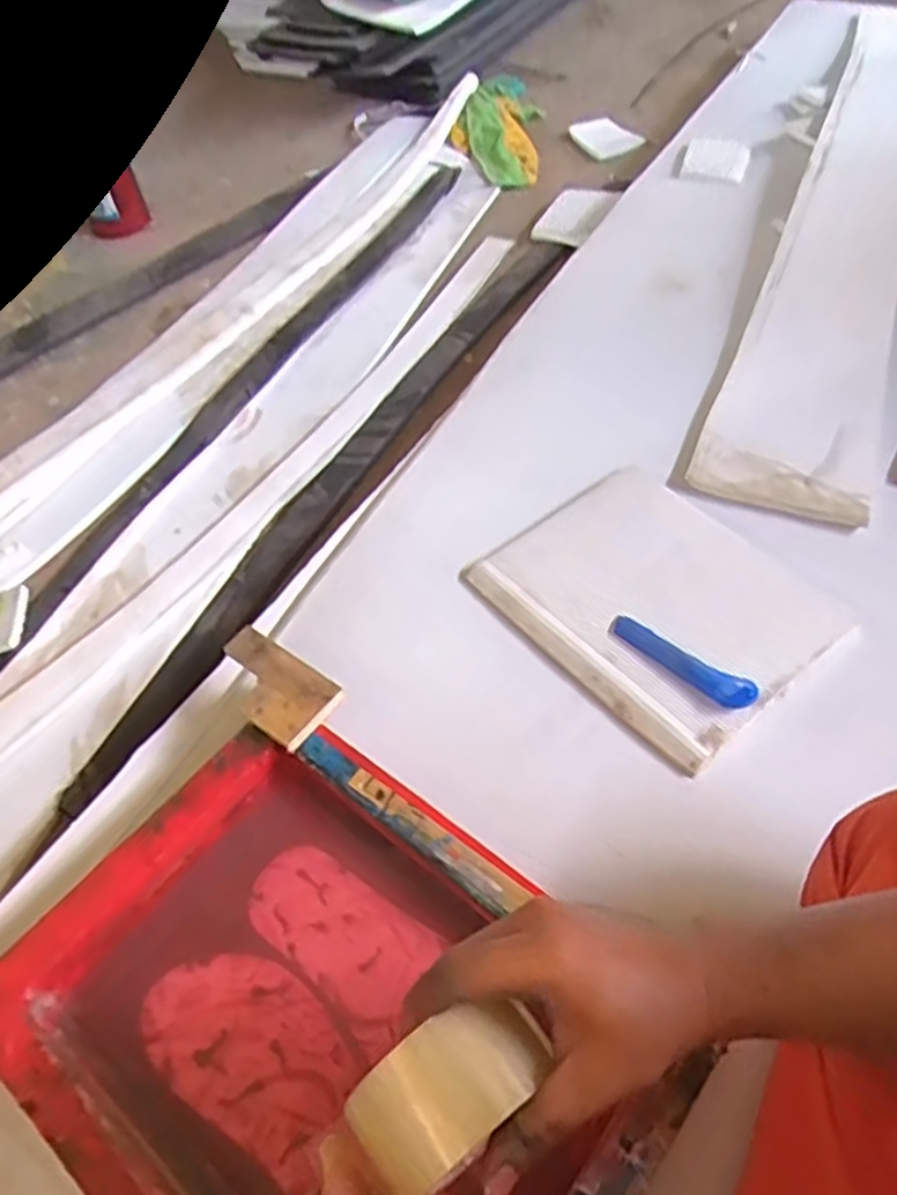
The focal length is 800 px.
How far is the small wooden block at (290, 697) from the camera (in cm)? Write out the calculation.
Edges: (225, 648), (326, 718)
Actual size ≈ 10.4 cm
Apparent size = √((326 − 225)² + (718 − 648)²) = 123 px
Distance from the camera = focal length × actual size ÷ apparent size = 800 × 10.4 ÷ 123 = 67.6 cm
